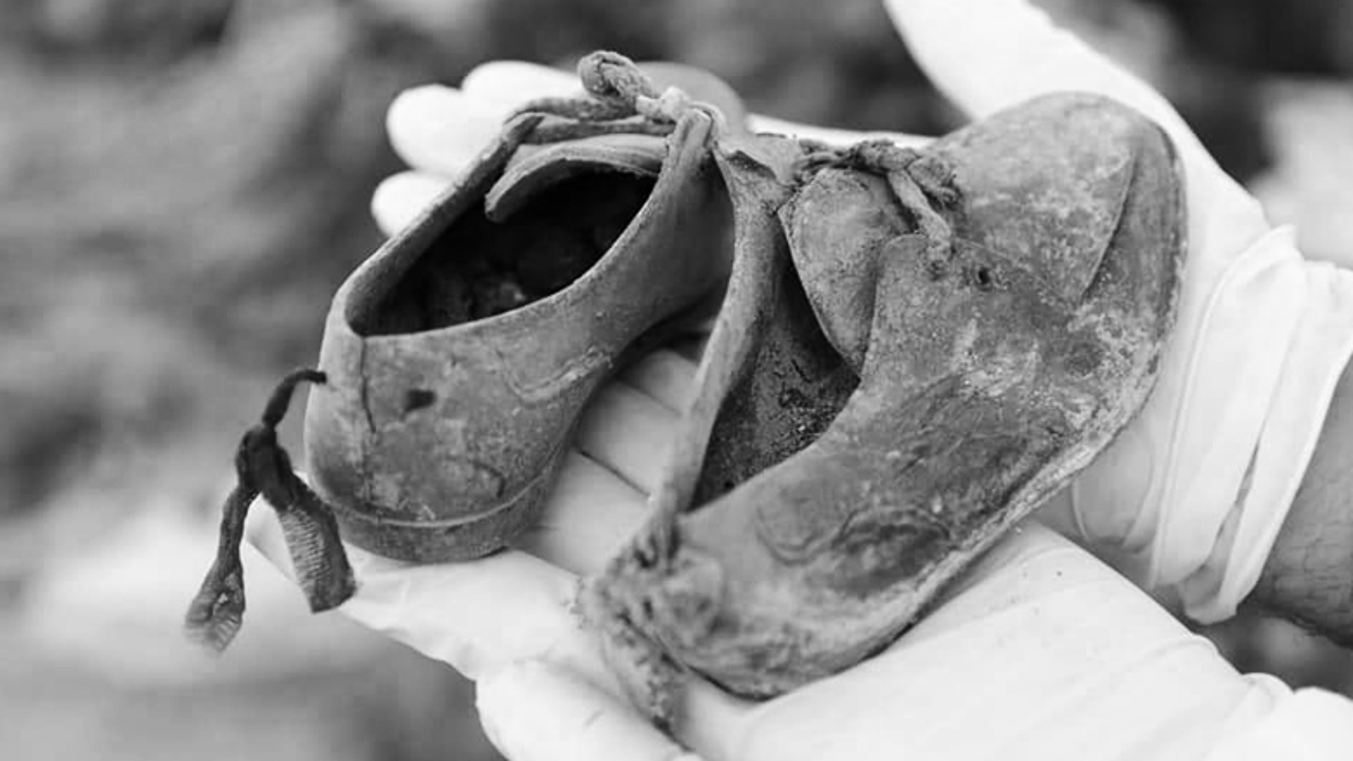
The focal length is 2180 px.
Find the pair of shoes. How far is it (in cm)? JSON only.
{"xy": [799, 375], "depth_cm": 40.3}
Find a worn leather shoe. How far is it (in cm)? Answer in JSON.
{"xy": [936, 406], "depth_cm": 38.1}
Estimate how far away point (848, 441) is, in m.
0.37
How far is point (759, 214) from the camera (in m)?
0.40
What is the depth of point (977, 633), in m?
0.38
